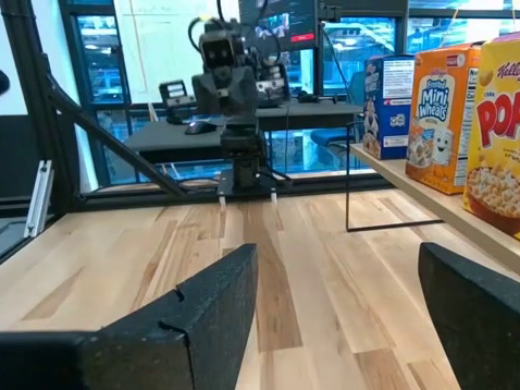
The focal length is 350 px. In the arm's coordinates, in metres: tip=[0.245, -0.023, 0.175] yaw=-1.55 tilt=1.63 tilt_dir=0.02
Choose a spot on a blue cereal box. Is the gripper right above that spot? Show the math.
Blue cereal box: pixel (387, 69)
Where the gripper would land: below the image
Offset right in the image ≈ 0.079 m
Offset up in the image ≈ 0.326 m
Image right, in the arm's axes = (cos(yaw), sin(yaw)) = (cos(-1.55), sin(-1.55)) = (0.021, -1.000)
Image up, in the arm's axes = (-sin(yaw), cos(yaw)) = (1.000, 0.021)
Move = offset right × image right + offset up × image up = 0.079 × (0.021, -1.000) + 0.326 × (1.000, 0.021) = (0.328, -0.072) m
Target = tip + move = (0.245, -0.023) + (0.328, -0.072) = (0.573, -0.095) m
Distance to move = √(0.328² + (-0.072)²) = 0.336 m
Lined up (within 0.02 m)? 0.336 ≥ 0.02, so no
